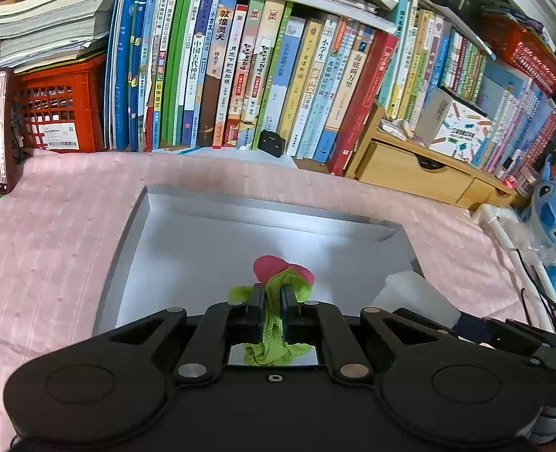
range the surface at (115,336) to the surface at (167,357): 1.9 cm
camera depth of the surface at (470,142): 38.3 cm
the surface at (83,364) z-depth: 5.1 cm
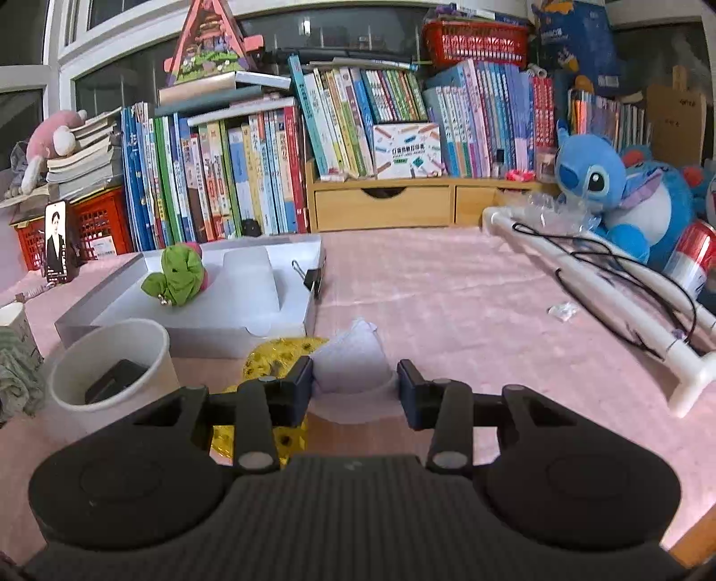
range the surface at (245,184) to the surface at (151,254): 22.3 cm
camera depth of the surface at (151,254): 46.0 cm
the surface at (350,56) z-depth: 51.4 cm
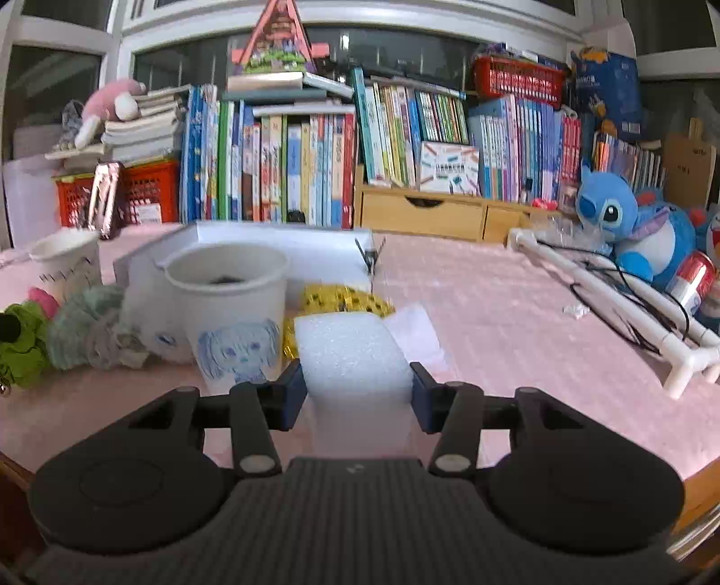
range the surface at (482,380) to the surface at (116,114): 80.5 cm
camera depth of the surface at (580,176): 59.6 cm
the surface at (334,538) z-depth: 3.8 cm
